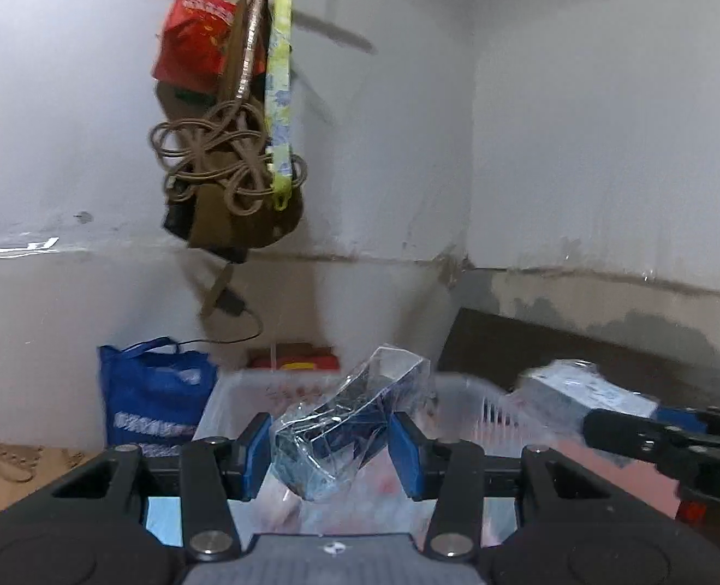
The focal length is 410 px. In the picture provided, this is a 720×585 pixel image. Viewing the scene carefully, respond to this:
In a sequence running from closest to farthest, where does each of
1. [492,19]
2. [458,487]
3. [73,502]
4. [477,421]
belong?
[73,502]
[458,487]
[477,421]
[492,19]

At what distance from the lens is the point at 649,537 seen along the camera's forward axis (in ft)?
0.151

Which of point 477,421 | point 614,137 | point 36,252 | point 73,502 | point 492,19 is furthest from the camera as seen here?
point 492,19

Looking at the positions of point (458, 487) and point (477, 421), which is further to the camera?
point (477, 421)

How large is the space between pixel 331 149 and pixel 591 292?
2.802ft

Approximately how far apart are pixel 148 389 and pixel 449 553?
828mm

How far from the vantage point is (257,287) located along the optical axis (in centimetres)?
100.7

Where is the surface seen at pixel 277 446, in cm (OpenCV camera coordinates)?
(-2.8, 5.3, 13.2)

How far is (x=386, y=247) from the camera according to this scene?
1243 millimetres

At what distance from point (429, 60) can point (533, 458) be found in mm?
1490

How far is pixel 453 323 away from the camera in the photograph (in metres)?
1.420

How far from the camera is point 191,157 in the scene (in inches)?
26.78

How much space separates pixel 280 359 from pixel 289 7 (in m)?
0.857

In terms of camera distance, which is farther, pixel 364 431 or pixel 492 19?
pixel 492 19

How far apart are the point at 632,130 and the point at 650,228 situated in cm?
30.1

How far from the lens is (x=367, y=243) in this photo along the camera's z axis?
3.938 feet

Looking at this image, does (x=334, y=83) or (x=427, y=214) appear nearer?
(x=334, y=83)

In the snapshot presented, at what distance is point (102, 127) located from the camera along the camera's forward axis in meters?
0.729

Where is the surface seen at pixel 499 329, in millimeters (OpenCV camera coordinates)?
(455, 115, 1268)

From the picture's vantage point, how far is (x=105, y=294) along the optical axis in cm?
77.7

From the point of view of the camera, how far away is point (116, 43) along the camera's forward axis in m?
0.707

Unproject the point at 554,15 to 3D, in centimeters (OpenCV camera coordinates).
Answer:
(73.1, -103.5, 110.8)

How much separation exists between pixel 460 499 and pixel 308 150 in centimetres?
107.9
